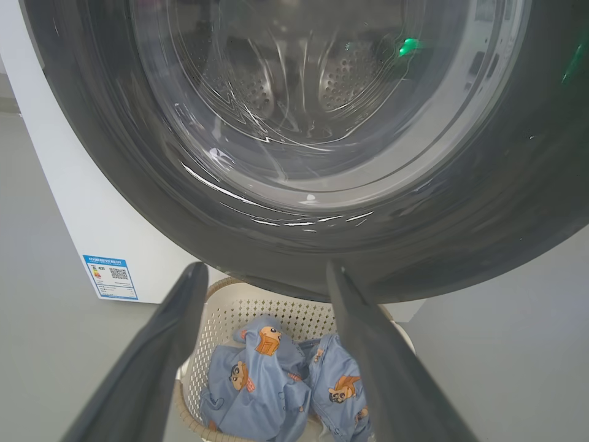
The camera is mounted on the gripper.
Q: the depth at the washing machine @ (80, 203)? A rough figure will do.
A: 0.37m
Q: How far does the camera sit from the spot at pixel (78, 220)? A rough figure will do.
A: 0.39m
Q: In three-dimensional space, how far apart are the spot at pixel (59, 399) and the spot at pixel (34, 182)? A rough figure will do.
A: 0.60m
Q: Taking 0.2m as the threshold, is the spot at pixel (324, 425) beyond it from the camera?
A: yep
